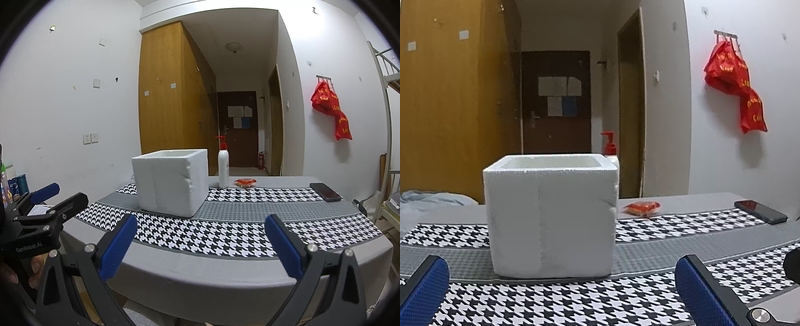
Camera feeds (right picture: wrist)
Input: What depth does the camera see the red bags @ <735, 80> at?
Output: 150 cm
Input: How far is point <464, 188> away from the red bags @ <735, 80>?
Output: 179 cm
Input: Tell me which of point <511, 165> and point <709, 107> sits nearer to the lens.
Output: point <511, 165>
